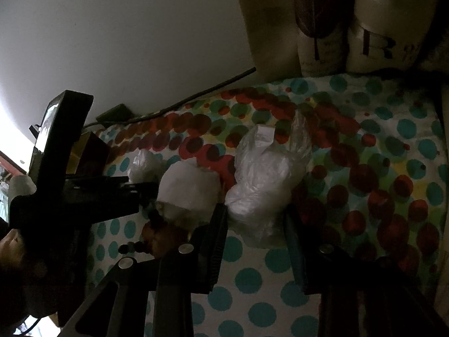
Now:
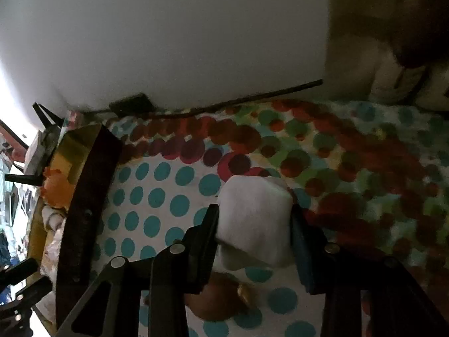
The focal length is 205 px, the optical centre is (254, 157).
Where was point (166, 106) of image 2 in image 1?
[142, 112]
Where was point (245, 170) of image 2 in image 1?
[198, 148]
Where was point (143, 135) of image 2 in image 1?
[124, 137]
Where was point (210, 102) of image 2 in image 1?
[175, 102]
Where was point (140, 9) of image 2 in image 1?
[110, 36]
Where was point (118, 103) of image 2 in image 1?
[103, 115]
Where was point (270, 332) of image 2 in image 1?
[223, 280]
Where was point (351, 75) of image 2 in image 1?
[278, 58]
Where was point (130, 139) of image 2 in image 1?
[115, 142]
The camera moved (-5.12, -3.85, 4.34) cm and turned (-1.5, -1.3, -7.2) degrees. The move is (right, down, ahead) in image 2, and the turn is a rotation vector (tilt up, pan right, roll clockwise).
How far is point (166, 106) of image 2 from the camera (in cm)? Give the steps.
Match in image 1: (142, 112)
Lens distortion: too large to triangulate
Estimated depth ≈ 29.3 cm
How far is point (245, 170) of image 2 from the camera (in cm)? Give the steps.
Match in image 1: (198, 148)
Lens distortion: small
With the camera's turn undone = (198, 148) rotated by (1.5, 1.3, 7.2) degrees = (205, 136)
Shift in x = 205 - 245 = -40 px
Pixels from centre = 205 - 254 = -49 px
Depth = (focal length * move right - pixels from centre * move ahead) / shift = (205 * (-5.12) - (-49) * 4.34) / (-40) = (-1049.6 - (-212.66)) / (-40) = -836.94 / (-40) = 20.9 cm
